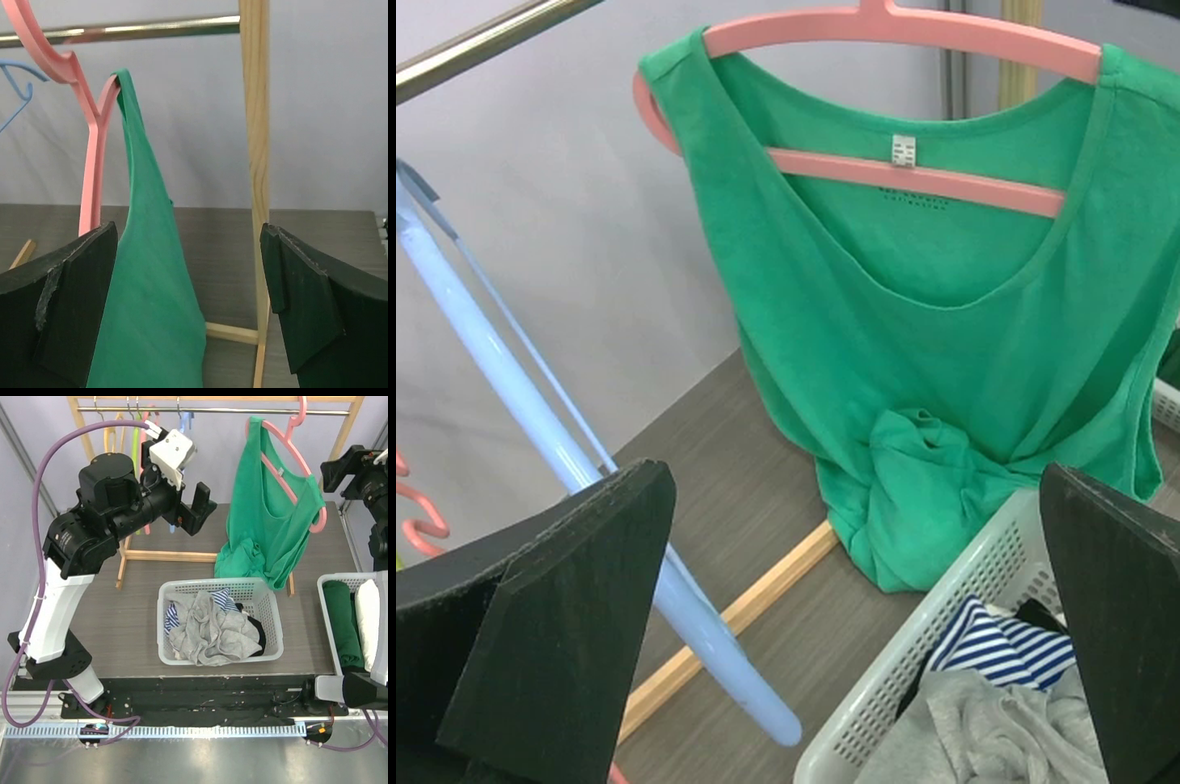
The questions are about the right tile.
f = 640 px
Q: how far ahead of the gripper tips is the strap at (1170, 114) along its axis
A) 20.6 cm
B) 8.3 cm
C) 5.2 cm
D) 13.0 cm
A: A
Q: How far must the arm move sideways so the gripper is aligned with the strap at (1170, 114)?
A) right 14.5 cm
B) left 14.5 cm
A: A
